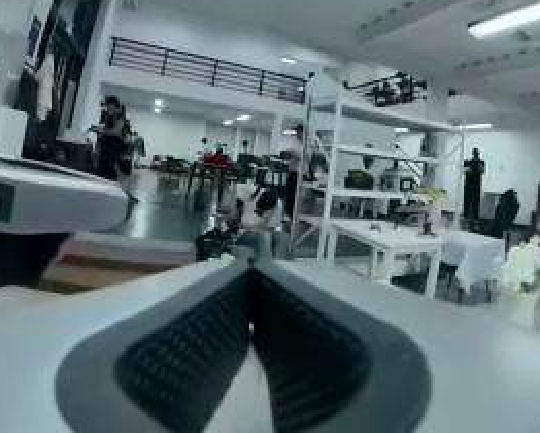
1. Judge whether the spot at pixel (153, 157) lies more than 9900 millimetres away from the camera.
no
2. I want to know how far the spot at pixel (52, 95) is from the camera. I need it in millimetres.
The depth is 2844 millimetres.
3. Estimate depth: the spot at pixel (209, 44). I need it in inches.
Somewhere near 172.1 inches.
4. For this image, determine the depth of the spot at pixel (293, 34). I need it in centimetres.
Roughly 305.1 centimetres.
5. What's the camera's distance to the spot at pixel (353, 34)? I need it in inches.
It's about 126.6 inches away.
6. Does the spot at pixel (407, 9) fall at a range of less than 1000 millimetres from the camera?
no
